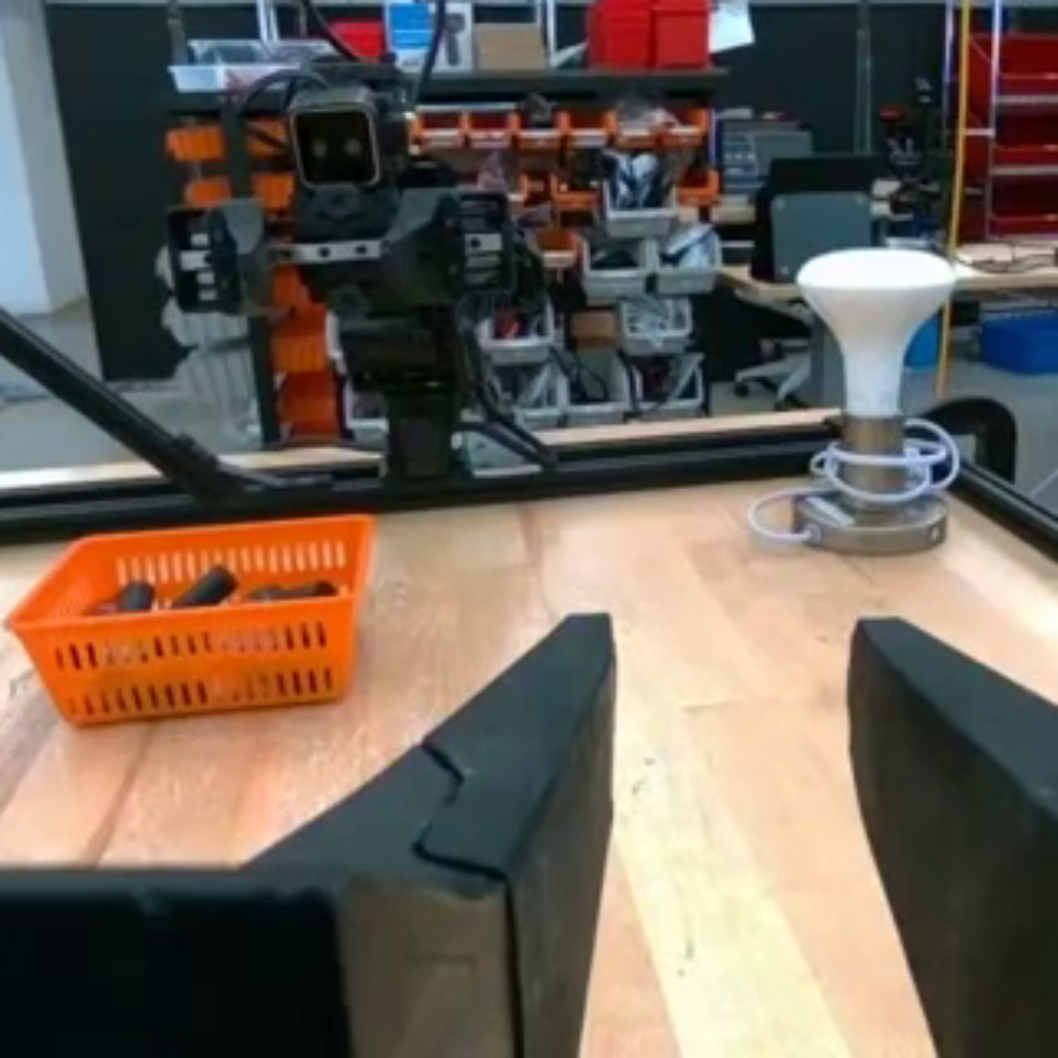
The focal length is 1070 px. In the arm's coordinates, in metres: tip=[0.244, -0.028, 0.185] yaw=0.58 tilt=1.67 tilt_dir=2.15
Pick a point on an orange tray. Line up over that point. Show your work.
Orange tray: pixel (232, 657)
Where the gripper would land: below the picture
Error right in the picture ~ -0.193 m
Error up in the picture ~ 0.333 m
Picture right, in the arm's axes = (cos(yaw), sin(yaw)) = (cos(0.58), sin(0.58)) = (0.836, 0.548)
Picture up, in the arm's axes = (-sin(yaw), cos(yaw)) = (-0.548, 0.836)
Move = error right * picture right + error up * picture up = -0.193 * (0.836, 0.548) + 0.333 * (-0.548, 0.836) = (-0.344, 0.173) m
New position = tip + move = (0.244, -0.028) + (-0.344, 0.173) = (-0.100, 0.145) m
Length of the move = sqrt((-0.344)**2 + 0.173**2) = 0.385 m
Lined up already (within 0.02 m)? 0.385 >= 0.02, so no
